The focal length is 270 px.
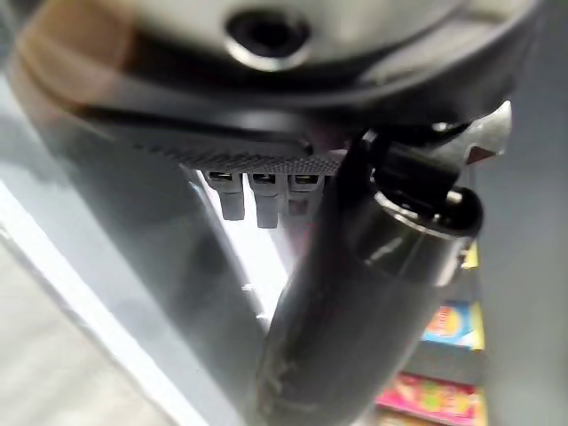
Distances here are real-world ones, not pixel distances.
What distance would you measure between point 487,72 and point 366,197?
1.19 inches

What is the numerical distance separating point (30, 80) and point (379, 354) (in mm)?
96

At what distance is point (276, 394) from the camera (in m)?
0.076

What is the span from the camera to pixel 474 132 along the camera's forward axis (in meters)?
0.062

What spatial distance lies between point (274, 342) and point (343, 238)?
1.54 inches

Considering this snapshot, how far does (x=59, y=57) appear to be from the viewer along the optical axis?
47mm

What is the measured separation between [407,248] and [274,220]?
5.12 inches

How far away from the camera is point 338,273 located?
62mm

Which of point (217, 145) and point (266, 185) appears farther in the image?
point (266, 185)

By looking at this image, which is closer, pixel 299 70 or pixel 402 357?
pixel 299 70

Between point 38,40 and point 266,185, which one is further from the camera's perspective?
point 266,185

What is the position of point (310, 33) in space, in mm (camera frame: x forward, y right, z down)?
(43, 2, -31)

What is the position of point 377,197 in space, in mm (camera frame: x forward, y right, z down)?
(55, 17, -5)

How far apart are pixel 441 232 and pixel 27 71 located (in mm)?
86

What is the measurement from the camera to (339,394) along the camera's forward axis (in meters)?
0.071

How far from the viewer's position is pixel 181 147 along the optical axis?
65 mm

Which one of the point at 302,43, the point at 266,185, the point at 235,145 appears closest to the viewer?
the point at 302,43

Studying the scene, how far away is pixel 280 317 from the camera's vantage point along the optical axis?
0.252 ft

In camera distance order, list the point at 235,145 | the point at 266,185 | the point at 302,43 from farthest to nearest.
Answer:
the point at 266,185
the point at 235,145
the point at 302,43

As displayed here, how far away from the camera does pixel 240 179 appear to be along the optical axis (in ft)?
0.429

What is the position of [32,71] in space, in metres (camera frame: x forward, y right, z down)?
(0.050, -0.050, -0.029)

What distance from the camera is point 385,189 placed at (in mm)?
64
